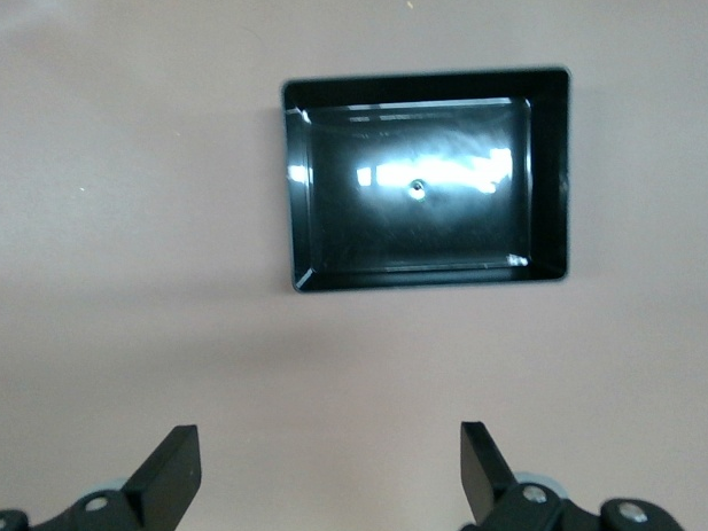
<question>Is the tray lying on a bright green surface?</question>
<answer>No, the surface is pale beige.</answer>
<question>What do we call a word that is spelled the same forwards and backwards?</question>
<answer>A word that reads the same in both directions is called a palindrome.</answer>
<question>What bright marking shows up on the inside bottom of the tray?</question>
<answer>White glare from reflected light</answer>
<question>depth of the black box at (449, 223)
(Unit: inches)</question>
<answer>About 23.7 inches</answer>
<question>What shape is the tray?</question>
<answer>The tray is a rectangle with slightly rounded corners.</answer>
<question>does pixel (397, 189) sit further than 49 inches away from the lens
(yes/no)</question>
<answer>No</answer>
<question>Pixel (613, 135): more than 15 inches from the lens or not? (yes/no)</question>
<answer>Yes</answer>
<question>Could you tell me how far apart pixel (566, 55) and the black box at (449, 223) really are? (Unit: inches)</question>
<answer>About 10.4 inches</answer>
